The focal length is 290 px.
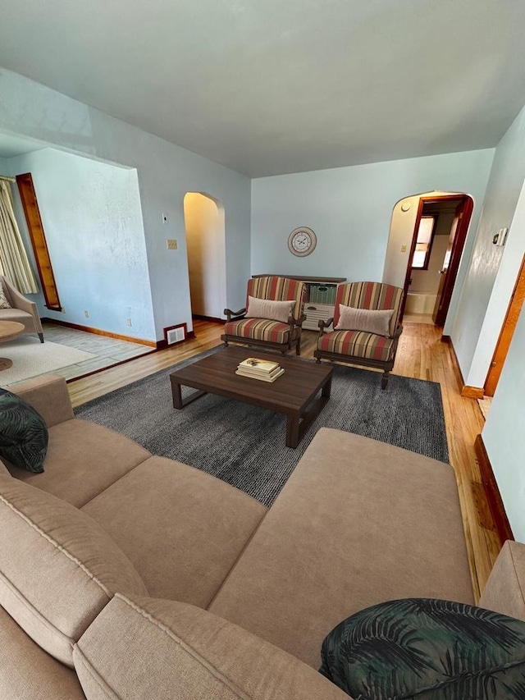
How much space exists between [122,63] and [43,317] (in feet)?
15.2

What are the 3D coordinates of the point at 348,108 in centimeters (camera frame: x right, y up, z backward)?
(81, 228, -273)

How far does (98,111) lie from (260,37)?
1.97 meters

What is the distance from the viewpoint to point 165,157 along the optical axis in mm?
3627

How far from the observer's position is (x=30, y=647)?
43cm

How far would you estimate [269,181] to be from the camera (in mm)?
5141

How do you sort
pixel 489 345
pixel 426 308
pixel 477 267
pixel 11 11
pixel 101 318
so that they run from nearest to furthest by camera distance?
pixel 11 11 < pixel 489 345 < pixel 477 267 < pixel 101 318 < pixel 426 308

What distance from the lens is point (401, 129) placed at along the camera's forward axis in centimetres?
312

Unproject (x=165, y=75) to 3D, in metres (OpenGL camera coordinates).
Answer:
(-0.76, 2.15, -2.26)

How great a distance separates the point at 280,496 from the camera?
114 centimetres

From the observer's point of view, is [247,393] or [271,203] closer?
[247,393]

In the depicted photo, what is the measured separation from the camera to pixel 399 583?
824 millimetres

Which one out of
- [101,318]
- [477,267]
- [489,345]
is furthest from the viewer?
[101,318]

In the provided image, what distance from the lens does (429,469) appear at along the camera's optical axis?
1.25 metres

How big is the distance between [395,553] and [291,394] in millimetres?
1243

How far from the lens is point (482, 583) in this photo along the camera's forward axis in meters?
1.26

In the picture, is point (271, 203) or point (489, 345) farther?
point (271, 203)

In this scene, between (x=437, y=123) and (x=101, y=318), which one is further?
(x=101, y=318)

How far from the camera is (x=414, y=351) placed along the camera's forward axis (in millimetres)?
4125

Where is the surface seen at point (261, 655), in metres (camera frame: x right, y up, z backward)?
(0.00, -0.41, -0.39)

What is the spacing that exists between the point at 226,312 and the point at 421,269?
5.72 metres

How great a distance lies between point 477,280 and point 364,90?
2284 millimetres

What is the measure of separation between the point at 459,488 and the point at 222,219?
4694mm
